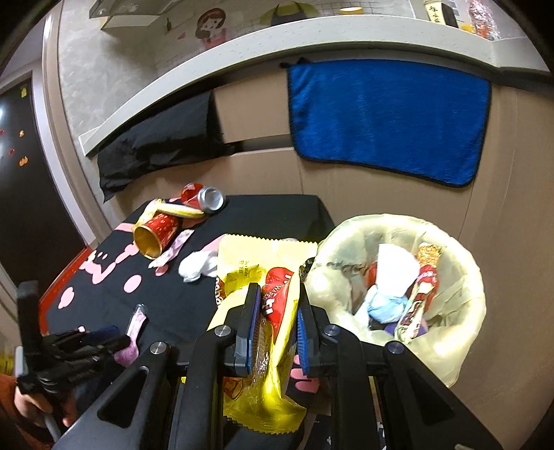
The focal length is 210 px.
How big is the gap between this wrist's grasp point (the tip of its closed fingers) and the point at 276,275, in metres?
0.016

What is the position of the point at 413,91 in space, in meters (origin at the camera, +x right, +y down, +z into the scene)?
(0.219, -0.229, 0.227)

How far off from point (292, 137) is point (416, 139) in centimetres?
22.1

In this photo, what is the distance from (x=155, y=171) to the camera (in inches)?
21.89

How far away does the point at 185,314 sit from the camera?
0.247 meters

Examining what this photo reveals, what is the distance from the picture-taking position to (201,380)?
0.169 feet

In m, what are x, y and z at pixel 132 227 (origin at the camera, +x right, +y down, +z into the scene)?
(-0.407, -0.021, 0.506)

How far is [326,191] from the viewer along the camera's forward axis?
0.410 meters

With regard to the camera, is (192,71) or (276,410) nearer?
(276,410)

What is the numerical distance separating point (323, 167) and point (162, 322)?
0.372 metres

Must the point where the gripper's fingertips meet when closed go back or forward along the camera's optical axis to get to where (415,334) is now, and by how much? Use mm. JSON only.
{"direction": "forward", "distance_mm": 46}

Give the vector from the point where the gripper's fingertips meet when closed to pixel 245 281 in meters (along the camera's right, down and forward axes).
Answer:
(-0.020, -0.008, -0.001)

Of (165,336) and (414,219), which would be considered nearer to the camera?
(165,336)

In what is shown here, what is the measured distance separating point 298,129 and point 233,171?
0.187m

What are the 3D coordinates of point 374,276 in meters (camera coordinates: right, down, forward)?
(0.132, 0.056, 0.260)

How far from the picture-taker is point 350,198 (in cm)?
39.8

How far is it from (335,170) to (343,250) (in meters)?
0.181

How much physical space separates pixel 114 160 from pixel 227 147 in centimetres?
47.7

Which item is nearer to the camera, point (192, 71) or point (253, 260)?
point (253, 260)

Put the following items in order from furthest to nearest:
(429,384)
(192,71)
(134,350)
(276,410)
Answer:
(192,71)
(134,350)
(276,410)
(429,384)

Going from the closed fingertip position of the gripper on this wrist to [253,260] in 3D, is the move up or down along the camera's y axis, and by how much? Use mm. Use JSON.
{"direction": "up", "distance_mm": 21}

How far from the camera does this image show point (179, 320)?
0.786 ft

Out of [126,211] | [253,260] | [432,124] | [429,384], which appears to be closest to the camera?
[429,384]

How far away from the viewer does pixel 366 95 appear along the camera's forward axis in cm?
26.7

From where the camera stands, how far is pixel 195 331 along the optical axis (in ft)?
0.735

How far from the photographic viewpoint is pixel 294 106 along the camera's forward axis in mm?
320

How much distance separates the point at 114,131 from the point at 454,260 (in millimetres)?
908
